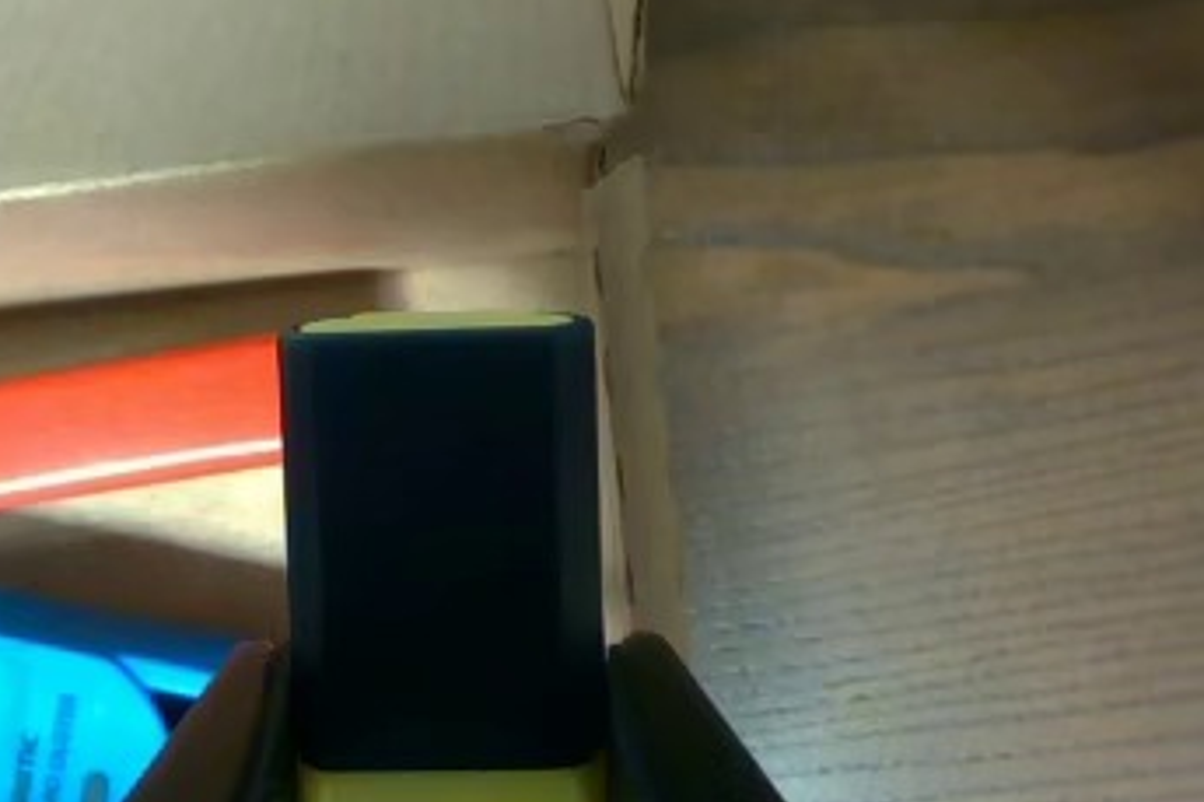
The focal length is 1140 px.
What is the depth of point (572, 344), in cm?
8.2
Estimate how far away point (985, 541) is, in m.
0.202
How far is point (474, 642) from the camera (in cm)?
8.1
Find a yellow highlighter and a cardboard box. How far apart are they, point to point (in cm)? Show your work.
Yellow highlighter: pixel (442, 548), depth ≈ 8.1 cm
Cardboard box: pixel (61, 57), depth ≈ 13.2 cm
Gap in the image plane ≈ 6.5 cm
Depth gap = 13.2 − 8.1 = 5.1 cm
Distance = √(gap in the image plane² + depth gap²) = √(6.5² + 5.1²) = 8.3 cm
